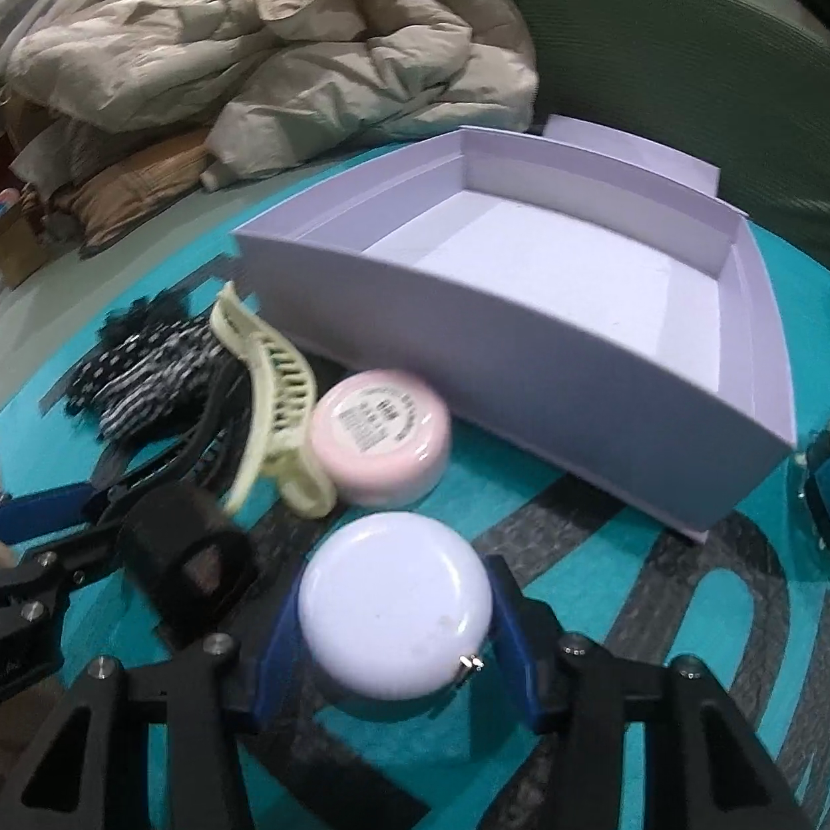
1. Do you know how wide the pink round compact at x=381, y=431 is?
Around 4.6cm across.
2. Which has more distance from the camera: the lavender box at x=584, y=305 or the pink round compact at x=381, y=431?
That's the lavender box.
